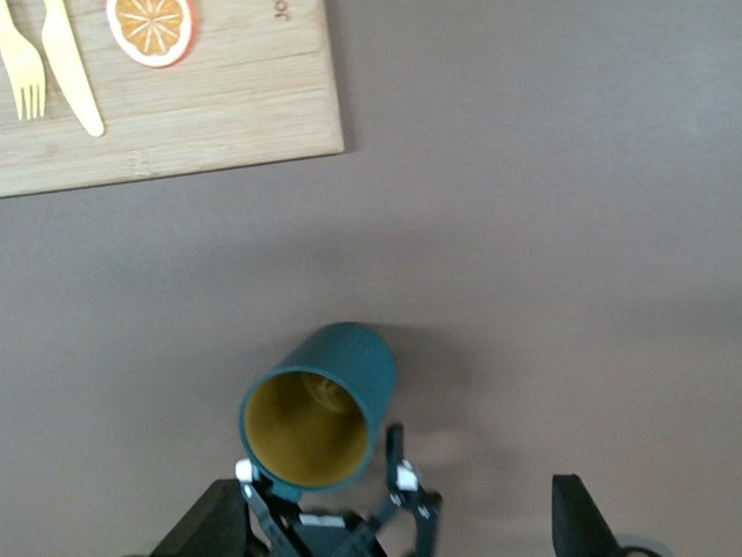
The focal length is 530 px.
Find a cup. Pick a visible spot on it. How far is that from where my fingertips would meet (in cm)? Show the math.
Where the fingertips would meet: at (398, 485), depth ≈ 16.4 cm
Cup: at (314, 413), depth ≈ 37.8 cm
Ahead = object depth - fingertip depth = 37.8 - 16.4 = 21.4 cm
Right of the fingertips ≈ -7.5 cm
Down from the fingertips ≈ 2.6 cm
Straight-line distance = sqrt(ahead^2 + right^2 + down^2) = sqrt(21.4^2 + (-7.5)^2 + 2.6^2) = 22.8 cm
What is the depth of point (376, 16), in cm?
34.1
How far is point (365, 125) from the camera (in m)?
0.357
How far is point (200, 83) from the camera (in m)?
0.346
